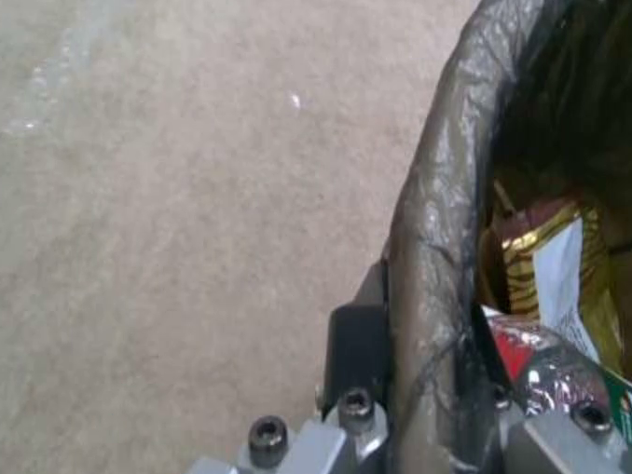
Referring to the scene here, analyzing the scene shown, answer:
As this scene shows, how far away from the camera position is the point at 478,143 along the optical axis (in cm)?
12.5

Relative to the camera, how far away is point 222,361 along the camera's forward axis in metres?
0.376

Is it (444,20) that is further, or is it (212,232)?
(444,20)

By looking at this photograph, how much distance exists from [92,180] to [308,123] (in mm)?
214

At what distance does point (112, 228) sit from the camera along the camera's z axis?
17.57 inches

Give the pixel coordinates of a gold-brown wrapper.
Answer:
[556,264]

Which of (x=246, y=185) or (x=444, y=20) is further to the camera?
(x=444, y=20)

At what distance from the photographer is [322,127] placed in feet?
1.571

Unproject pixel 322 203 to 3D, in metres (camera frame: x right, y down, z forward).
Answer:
(0.007, -0.023, 0.436)

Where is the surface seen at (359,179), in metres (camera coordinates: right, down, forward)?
(0.043, -0.042, 0.446)

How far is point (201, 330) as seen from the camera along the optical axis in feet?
1.295

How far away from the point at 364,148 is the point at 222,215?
147mm

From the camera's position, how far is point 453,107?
0.423ft

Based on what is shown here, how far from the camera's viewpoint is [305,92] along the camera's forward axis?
50.2 centimetres

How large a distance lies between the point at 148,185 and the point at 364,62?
25.0cm

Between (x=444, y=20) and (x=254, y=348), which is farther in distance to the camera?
(x=444, y=20)

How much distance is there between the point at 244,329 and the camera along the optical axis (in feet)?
1.260

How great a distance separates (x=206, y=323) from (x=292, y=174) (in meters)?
0.137
